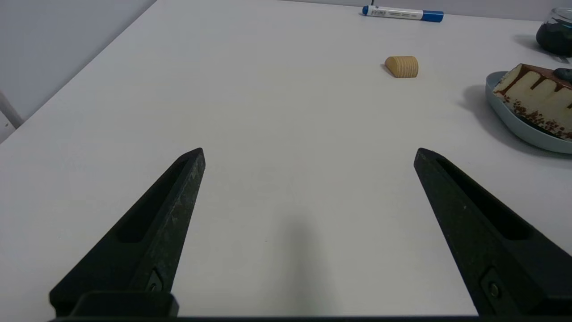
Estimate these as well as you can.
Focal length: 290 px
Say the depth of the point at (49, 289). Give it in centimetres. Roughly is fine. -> 84 centimetres.
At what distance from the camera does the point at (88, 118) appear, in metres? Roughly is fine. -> 1.37 metres.
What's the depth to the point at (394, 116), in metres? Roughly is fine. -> 1.50 metres.
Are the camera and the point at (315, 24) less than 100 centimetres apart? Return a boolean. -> False
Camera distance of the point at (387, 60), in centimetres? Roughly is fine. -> 181 centimetres.
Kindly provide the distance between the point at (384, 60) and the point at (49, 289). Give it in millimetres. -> 2019 millimetres.
